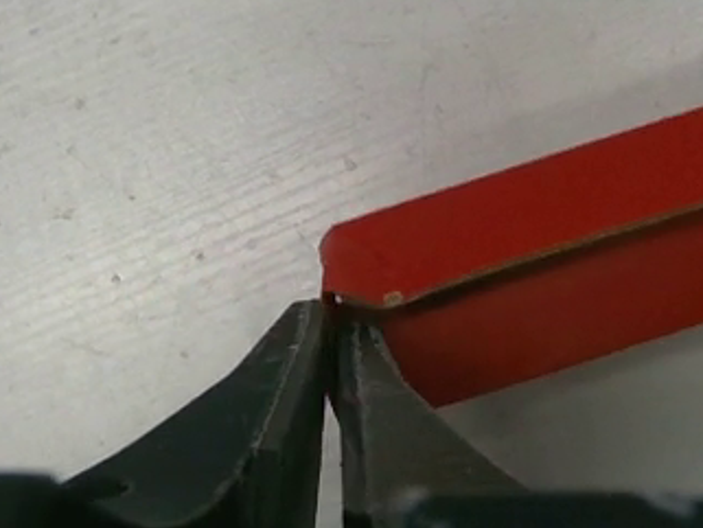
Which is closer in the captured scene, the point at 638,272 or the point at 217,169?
the point at 638,272

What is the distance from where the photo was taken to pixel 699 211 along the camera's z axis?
6.09 inches

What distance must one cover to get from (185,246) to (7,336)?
0.054 meters

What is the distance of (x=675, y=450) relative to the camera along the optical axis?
0.226 meters

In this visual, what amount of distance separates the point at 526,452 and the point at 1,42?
183 mm

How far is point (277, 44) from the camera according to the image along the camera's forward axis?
0.237 meters

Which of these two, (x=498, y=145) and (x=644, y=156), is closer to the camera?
(x=644, y=156)

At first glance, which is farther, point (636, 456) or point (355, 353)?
point (636, 456)

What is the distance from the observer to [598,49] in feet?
0.766

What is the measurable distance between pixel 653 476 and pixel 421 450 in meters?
0.160

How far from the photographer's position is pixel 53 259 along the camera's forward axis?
235 millimetres

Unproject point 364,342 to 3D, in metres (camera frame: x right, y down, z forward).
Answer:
(0.002, 0.011, 0.125)

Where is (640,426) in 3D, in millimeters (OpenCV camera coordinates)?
(76, 42, 226)

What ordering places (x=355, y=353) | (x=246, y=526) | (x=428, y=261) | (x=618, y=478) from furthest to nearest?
1. (x=618, y=478)
2. (x=428, y=261)
3. (x=355, y=353)
4. (x=246, y=526)

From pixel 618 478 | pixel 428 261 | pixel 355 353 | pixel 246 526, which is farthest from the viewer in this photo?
pixel 618 478

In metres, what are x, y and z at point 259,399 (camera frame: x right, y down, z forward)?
(-0.011, 0.016, 0.101)

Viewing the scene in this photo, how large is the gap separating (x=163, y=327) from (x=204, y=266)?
20 mm

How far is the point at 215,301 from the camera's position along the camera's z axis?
9.16 inches

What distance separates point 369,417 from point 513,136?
5.97 inches

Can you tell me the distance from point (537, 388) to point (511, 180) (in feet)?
0.288

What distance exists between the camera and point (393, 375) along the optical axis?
0.111 m

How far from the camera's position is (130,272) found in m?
0.234

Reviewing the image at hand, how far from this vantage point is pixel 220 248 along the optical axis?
234 millimetres
